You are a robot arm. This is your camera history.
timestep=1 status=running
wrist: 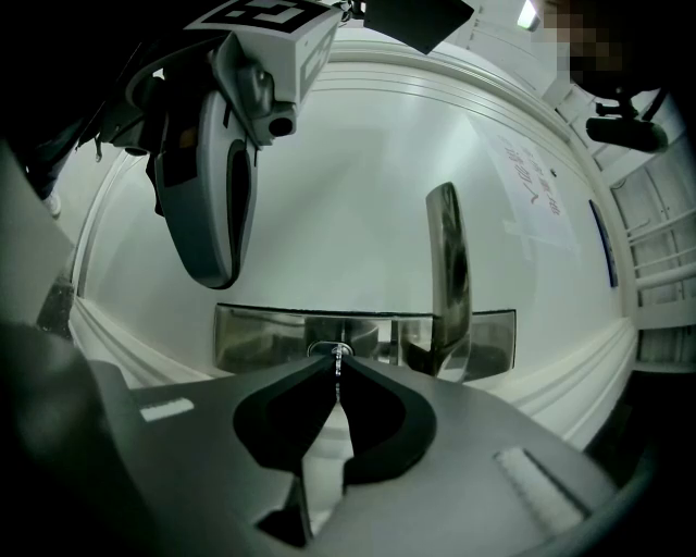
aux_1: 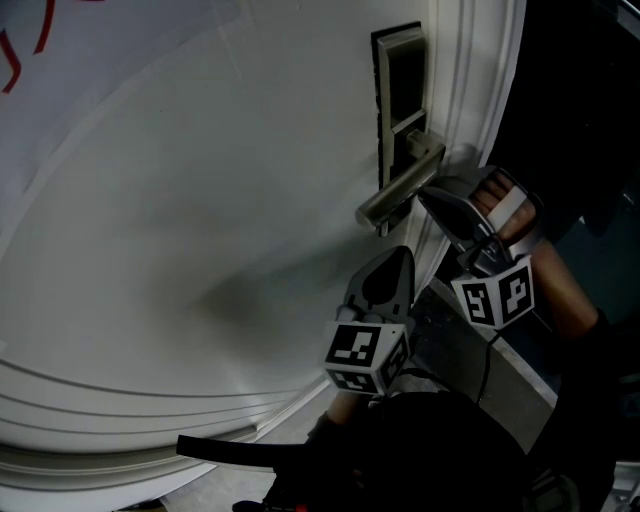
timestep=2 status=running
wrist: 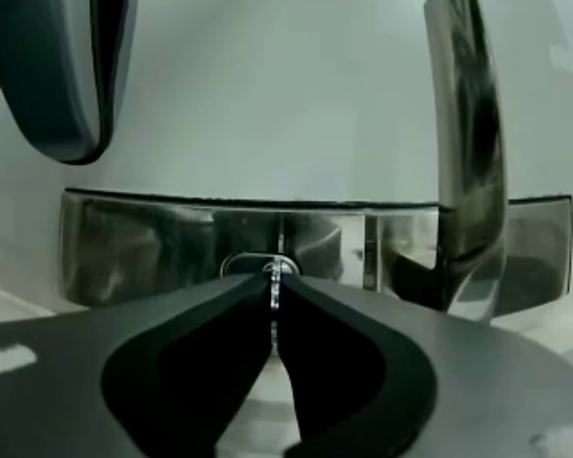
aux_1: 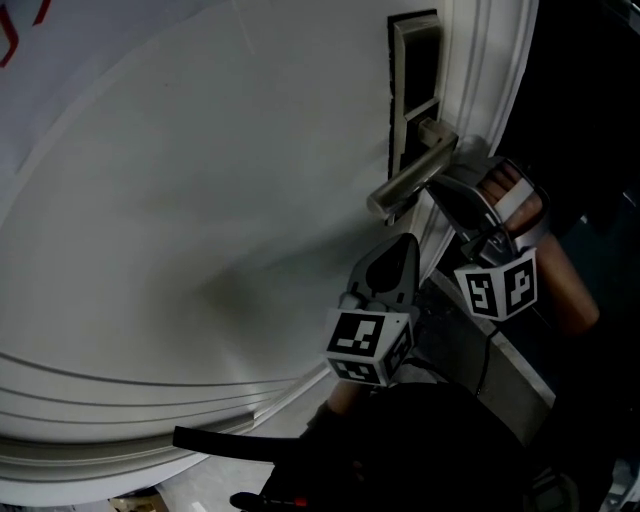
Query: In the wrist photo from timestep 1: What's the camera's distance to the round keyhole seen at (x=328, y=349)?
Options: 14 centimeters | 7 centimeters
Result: 14 centimeters
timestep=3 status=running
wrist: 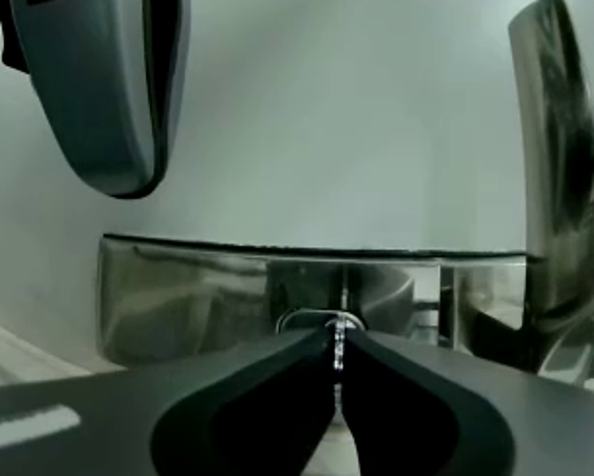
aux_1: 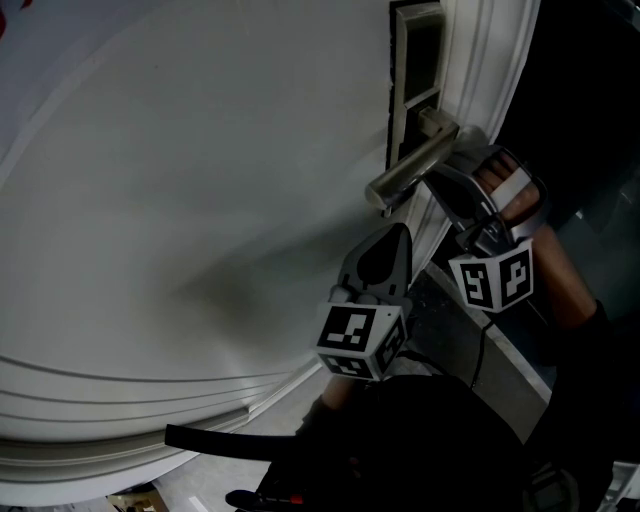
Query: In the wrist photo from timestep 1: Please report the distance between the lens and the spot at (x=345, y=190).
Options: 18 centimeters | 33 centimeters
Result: 18 centimeters
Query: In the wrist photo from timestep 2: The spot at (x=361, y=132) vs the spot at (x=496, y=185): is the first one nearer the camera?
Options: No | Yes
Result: No
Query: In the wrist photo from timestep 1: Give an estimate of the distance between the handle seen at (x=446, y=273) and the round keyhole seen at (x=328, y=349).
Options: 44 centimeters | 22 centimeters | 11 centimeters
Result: 11 centimeters
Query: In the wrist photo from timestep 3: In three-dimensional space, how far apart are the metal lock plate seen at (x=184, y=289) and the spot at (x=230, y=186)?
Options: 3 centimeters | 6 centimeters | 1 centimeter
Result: 6 centimeters
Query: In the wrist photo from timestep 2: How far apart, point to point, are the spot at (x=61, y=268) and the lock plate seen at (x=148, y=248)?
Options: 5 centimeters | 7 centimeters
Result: 7 centimeters
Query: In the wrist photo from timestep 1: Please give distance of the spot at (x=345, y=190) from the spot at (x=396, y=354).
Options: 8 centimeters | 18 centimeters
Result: 18 centimeters
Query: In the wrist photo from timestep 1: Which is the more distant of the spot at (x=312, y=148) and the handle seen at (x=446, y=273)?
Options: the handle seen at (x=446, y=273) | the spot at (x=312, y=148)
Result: the spot at (x=312, y=148)
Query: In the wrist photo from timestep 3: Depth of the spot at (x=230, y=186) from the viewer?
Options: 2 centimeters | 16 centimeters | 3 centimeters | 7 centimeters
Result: 16 centimeters
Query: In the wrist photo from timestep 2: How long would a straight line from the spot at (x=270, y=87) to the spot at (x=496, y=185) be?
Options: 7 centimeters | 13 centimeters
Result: 13 centimeters
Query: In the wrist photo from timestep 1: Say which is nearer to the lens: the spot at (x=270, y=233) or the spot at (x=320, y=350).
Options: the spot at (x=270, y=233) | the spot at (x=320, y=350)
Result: the spot at (x=320, y=350)
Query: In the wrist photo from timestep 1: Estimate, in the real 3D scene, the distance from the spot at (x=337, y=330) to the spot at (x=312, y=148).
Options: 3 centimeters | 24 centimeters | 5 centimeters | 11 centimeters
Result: 24 centimeters
